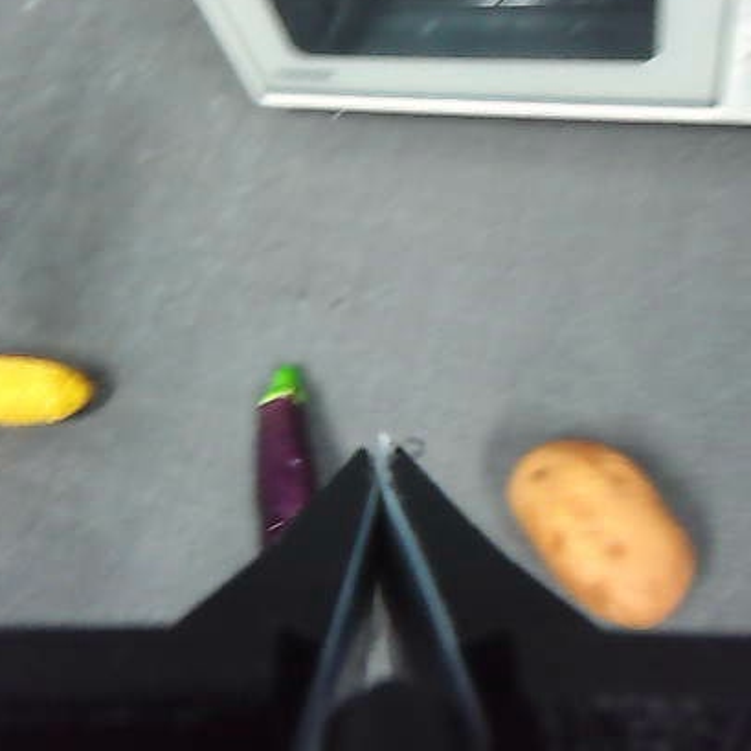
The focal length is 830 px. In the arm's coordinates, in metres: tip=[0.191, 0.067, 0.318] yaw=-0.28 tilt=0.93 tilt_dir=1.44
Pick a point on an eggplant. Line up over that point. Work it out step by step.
Eggplant: at (281, 459)
Spot straight below the gripper: (503, 695)
Error right in the image ≈ -0.107 m
Error up in the image ≈ 0.110 m
Image right, in the arm's axes = (cos(yaw), sin(yaw)) = (cos(-0.28), sin(-0.28)) = (0.961, -0.276)
Image up, in the arm's axes = (-sin(yaw), cos(yaw)) = (0.276, 0.961)
Move = error right × image right + error up × image up = -0.107 × (0.961, -0.276) + 0.110 × (0.276, 0.961) = (-0.072, 0.135) m
New position = tip + move = (0.191, 0.067) + (-0.072, 0.135) = (0.119, 0.202) m
Length of the move = √((-0.072)² + 0.135²) = 0.153 m
Lined up before moving (within 0.02 m)? 0.153 ≥ 0.02, so no
